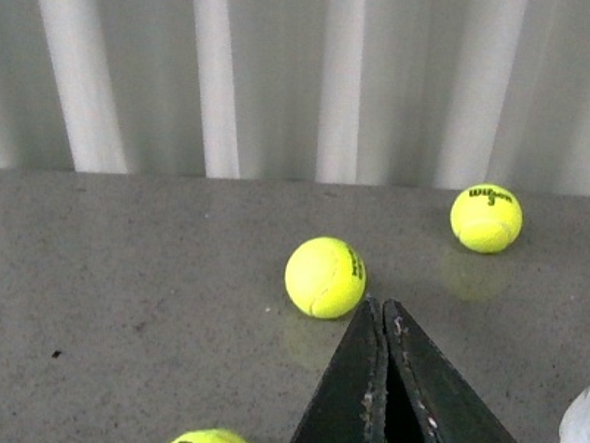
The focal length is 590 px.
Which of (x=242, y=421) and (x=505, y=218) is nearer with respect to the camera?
(x=242, y=421)

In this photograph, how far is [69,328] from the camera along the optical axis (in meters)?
0.484

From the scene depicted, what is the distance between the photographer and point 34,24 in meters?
0.623

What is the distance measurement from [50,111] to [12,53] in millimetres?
73

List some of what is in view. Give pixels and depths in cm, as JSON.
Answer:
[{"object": "counter", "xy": [25, 281], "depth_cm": 53.1}]

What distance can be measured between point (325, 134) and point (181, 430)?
384mm

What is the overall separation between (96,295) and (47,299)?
1.58 inches

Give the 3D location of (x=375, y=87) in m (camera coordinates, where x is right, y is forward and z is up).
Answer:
(0.088, 0.630, 0.145)

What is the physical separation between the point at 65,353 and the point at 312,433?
437mm

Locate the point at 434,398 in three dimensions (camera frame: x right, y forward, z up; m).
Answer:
(0.018, 0.075, -0.022)

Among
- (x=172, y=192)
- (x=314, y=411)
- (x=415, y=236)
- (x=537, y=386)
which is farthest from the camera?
(x=172, y=192)

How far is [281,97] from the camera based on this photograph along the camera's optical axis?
2.198 feet

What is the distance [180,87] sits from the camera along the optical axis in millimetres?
670

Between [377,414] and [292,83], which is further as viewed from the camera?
[292,83]

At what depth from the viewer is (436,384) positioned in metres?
0.077

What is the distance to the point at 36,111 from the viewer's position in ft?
2.276

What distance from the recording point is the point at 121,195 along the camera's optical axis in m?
0.662

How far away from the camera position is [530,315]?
519 mm
